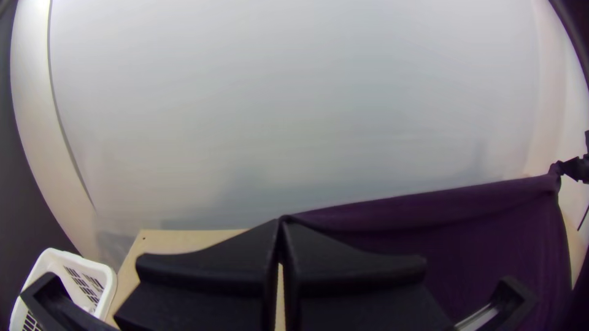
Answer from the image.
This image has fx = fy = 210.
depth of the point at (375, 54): 33.6 centimeters.
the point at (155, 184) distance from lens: 47.5 centimeters.
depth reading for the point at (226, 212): 50.7 centimeters.
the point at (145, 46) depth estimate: 32.0 centimeters.
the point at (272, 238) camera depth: 7.2 centimeters.
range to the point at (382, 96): 37.6 centimeters.
